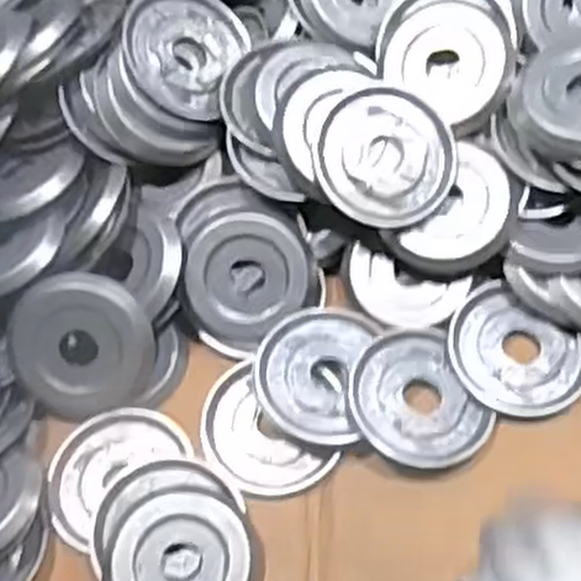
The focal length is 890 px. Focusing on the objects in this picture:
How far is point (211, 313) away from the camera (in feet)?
1.822

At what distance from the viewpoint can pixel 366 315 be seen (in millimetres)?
545

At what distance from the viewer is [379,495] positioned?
506 millimetres

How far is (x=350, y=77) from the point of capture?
22.02 inches

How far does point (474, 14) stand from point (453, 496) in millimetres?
298

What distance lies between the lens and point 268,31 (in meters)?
0.617

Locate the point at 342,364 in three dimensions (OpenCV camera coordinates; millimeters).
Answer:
(32, 45, 541)

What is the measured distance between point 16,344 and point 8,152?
13.7 centimetres

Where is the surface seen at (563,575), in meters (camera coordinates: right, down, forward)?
(0.117, 0.122, 0.372)

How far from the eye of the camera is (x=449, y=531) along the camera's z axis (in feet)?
1.597

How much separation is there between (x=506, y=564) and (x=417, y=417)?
137 mm

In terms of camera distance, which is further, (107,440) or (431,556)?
(107,440)

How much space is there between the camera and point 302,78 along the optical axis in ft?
1.827

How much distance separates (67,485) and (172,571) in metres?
0.088

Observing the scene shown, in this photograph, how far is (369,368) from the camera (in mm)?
524

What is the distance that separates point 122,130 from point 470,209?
220 millimetres

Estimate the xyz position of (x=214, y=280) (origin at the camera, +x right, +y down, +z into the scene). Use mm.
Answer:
(-47, -6, 555)

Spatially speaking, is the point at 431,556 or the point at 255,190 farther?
the point at 255,190

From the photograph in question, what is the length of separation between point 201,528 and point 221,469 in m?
0.041

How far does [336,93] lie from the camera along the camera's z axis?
0.553 metres
